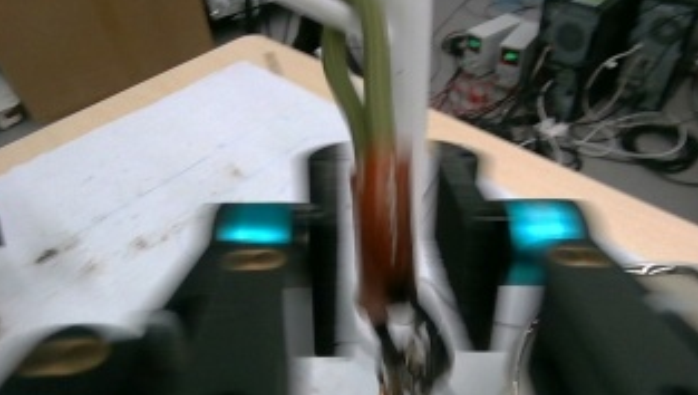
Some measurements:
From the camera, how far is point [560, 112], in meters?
around 1.4 meters
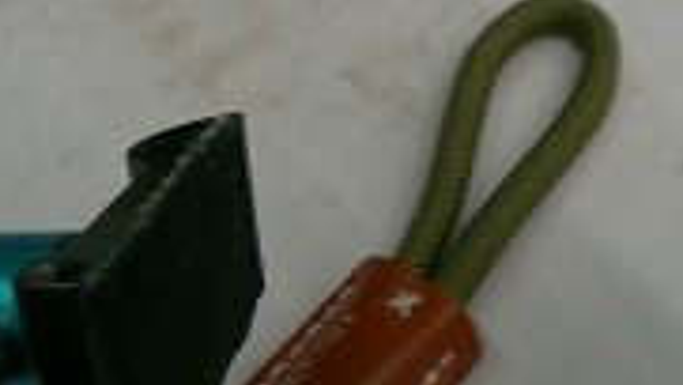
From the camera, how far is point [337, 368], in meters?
around 0.1 meters
